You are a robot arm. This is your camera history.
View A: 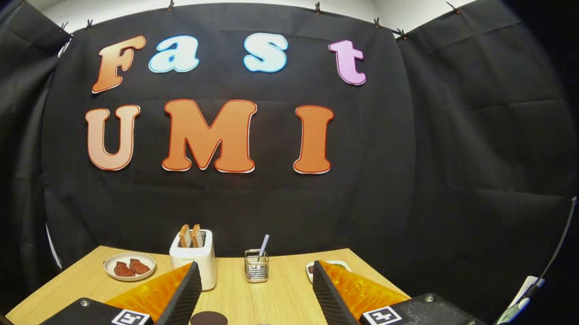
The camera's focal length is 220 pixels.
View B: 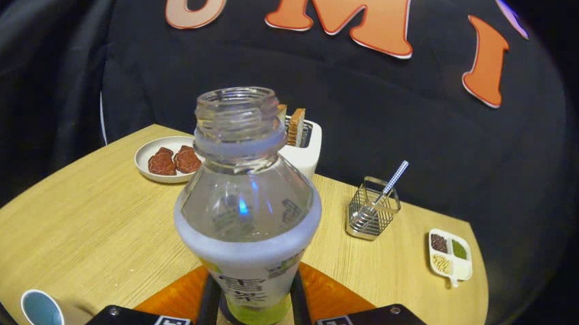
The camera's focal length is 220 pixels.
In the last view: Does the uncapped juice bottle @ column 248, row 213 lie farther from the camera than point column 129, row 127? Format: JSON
{"result": false}
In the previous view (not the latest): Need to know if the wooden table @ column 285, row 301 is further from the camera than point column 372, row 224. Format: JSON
{"result": false}
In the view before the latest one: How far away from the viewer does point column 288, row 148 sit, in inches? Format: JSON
{"result_in": 31.7}
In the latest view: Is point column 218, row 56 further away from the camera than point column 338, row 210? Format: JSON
{"result": true}
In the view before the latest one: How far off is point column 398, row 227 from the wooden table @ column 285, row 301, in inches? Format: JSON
{"result_in": 26.2}
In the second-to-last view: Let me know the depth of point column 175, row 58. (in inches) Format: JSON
{"result_in": 29.3}
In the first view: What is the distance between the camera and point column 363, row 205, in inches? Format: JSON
{"result_in": 33.7}
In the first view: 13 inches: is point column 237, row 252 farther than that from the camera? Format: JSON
{"result": true}
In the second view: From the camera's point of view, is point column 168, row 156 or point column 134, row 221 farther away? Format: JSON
{"result": "point column 168, row 156"}
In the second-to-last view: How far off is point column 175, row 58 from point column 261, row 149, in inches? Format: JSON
{"result_in": 22.6}
